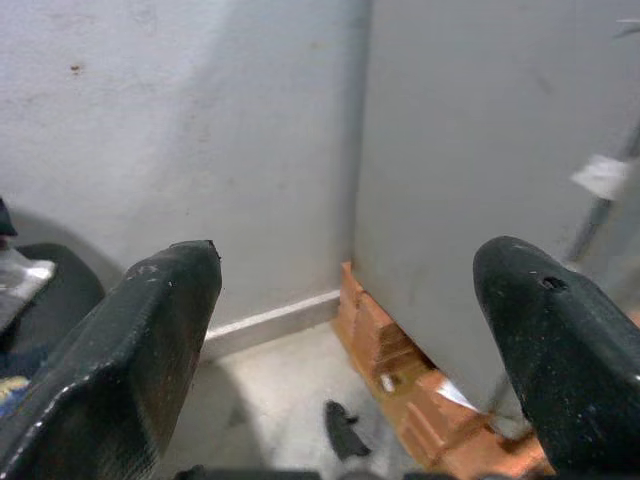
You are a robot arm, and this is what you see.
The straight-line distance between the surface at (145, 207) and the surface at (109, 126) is 142 mm.
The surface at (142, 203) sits 665 mm from the camera.
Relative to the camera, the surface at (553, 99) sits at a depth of 381 mm.
